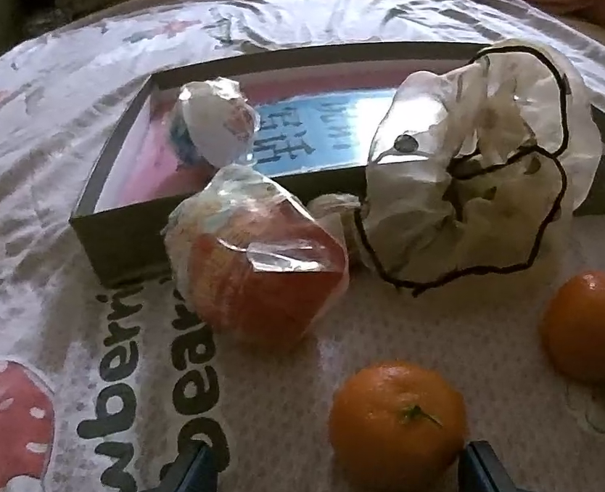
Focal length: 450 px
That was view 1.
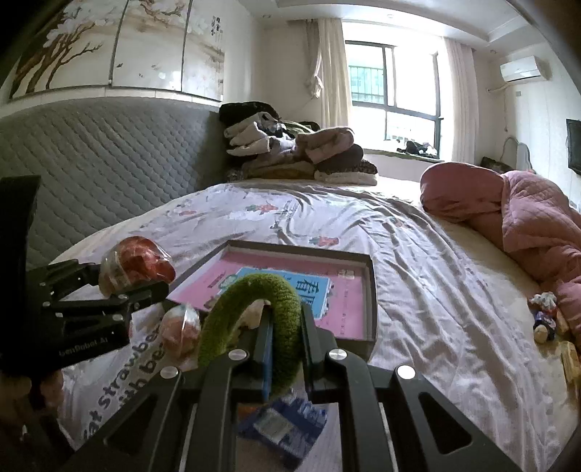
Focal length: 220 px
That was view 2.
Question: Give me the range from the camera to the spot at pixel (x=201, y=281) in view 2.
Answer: 381 mm

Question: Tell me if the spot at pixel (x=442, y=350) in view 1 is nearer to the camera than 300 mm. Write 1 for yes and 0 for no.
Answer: 1

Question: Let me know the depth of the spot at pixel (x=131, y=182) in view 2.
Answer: 742 mm

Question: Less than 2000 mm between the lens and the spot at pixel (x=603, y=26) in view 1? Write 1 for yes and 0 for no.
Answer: 1

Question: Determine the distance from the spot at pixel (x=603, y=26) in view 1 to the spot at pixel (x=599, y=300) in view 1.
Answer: 866 mm

